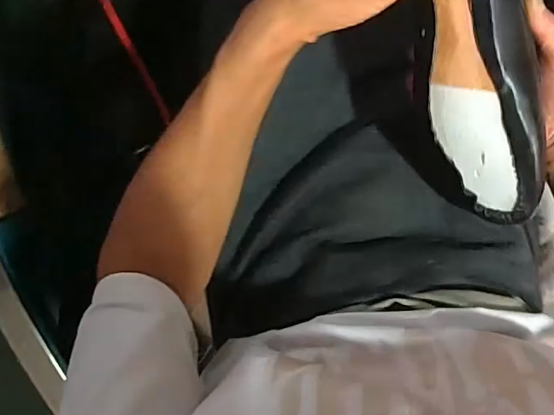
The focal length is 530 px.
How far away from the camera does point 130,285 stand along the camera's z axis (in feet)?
1.204

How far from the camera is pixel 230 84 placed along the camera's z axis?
1.064 ft

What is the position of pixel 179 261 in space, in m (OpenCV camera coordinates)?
(-0.072, 0.040, 0.379)

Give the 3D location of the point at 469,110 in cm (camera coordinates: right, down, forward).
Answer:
(13.5, -6.8, 35.0)

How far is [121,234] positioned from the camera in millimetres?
378

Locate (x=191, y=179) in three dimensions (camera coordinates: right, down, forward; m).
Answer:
(-0.058, -0.017, 0.353)

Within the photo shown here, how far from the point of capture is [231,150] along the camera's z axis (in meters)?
0.359

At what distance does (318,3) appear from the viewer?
29.8 centimetres

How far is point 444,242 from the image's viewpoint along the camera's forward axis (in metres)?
0.451

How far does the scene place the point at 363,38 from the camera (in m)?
0.481

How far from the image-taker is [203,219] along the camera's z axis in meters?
0.372

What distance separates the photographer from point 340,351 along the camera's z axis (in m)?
0.388
